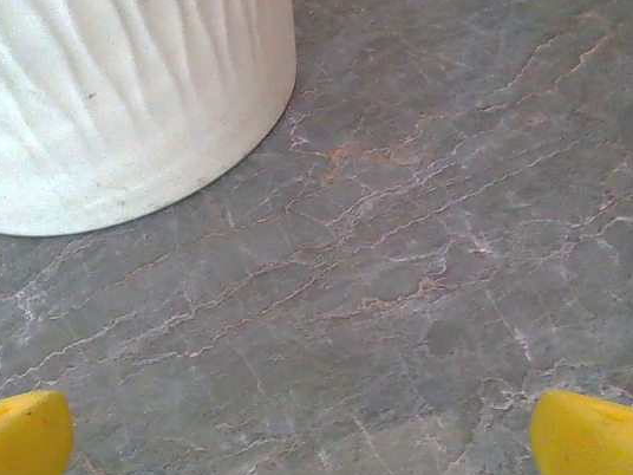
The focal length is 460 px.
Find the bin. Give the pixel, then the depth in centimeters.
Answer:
[95,78], 14.3 centimeters

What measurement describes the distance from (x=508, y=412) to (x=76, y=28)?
0.572ft

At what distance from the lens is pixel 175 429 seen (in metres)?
0.15

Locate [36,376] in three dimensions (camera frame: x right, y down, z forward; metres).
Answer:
(-0.104, 0.052, 0.166)

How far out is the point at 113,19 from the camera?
136mm

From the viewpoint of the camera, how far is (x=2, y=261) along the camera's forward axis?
20.1cm

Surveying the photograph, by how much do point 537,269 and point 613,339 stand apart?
0.03m

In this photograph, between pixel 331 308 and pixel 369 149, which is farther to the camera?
pixel 369 149

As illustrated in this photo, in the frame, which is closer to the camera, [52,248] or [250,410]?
[250,410]

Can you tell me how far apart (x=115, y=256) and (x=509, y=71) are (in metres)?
0.22

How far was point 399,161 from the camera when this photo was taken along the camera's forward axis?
21.7 centimetres

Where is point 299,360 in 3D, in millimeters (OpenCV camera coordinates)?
(-6, 43, 162)

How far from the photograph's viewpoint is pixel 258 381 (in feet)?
0.52

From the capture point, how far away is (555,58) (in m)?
0.25

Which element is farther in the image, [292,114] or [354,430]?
[292,114]

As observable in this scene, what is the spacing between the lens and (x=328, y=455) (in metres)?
0.14

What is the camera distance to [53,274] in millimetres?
195

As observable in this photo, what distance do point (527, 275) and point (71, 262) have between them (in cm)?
18.7

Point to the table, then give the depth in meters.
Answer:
(415, 255), 0.185 meters
